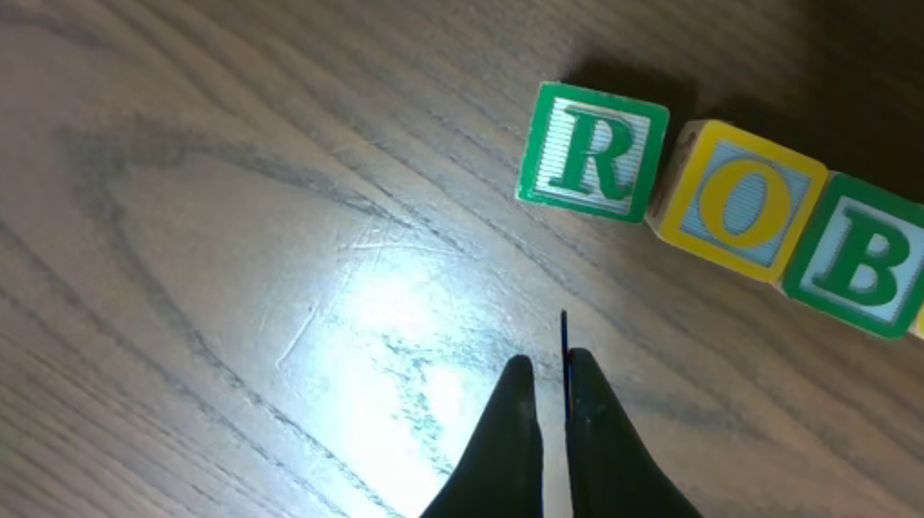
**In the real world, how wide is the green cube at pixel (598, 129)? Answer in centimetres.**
3.0 centimetres

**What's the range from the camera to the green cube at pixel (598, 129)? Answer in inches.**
5.2 inches

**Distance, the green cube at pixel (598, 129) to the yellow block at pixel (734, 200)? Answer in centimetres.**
3.4 centimetres

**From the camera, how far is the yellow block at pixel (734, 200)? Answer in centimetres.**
13.1 centimetres

